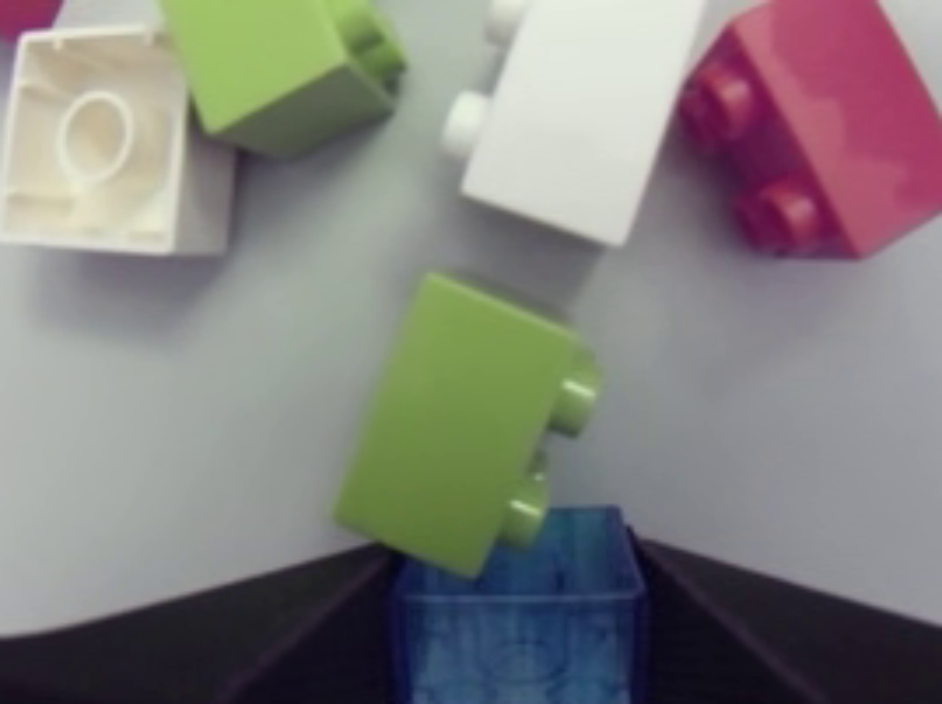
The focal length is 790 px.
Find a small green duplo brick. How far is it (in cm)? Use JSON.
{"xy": [492, 376], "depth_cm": 8.8}
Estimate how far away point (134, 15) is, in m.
0.116
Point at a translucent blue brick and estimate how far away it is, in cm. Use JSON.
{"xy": [523, 635], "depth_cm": 9.1}
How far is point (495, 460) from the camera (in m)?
0.089
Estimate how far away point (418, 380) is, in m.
0.088
